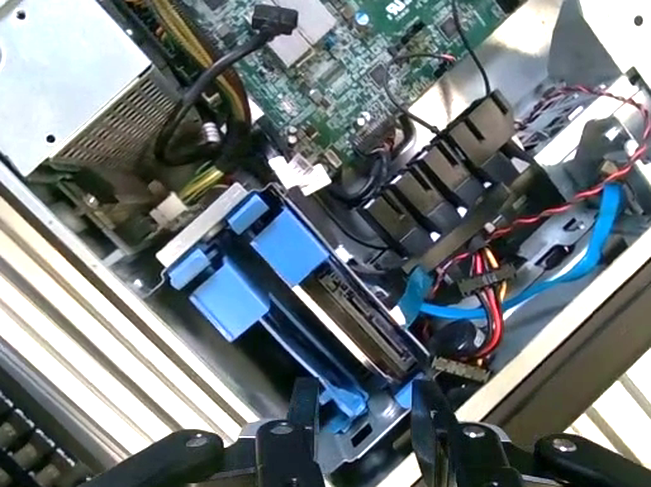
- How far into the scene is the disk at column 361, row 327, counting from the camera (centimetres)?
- 22.0 centimeters.
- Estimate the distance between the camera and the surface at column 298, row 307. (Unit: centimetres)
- 25.1 centimeters.
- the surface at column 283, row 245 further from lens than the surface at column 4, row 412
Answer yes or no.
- No.
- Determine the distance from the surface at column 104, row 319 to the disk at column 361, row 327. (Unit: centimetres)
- 22.2 centimeters.
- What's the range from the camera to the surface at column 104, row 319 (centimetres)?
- 35.5 centimeters.
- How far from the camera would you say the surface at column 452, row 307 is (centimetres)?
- 26.8 centimeters.
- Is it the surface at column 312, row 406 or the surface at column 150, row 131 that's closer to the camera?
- The surface at column 312, row 406.
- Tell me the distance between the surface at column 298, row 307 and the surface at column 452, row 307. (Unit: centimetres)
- 8.4 centimeters.
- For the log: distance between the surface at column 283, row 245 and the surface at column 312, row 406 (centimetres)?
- 9.0 centimeters.
